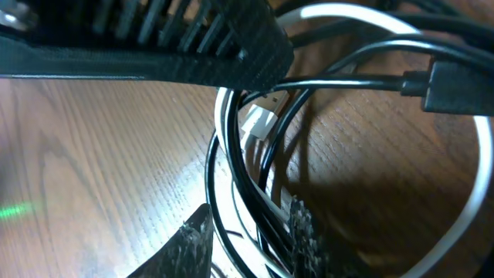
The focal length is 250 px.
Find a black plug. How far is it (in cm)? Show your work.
Pixel: (455, 85)
Endpoints: (457, 114), (460, 65)
Apparent size = sqrt((460 - 457)^2 + (114 - 65)^2) = 49 px
True size: about 1.3 cm
Distance = focal length * true size / apparent size = 250 * 1.3 / 49 = 6.6 cm
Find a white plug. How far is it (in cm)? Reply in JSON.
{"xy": [258, 120], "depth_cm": 12.0}
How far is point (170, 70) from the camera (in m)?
0.066
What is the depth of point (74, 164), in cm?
19.6
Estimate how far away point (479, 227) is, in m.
0.088
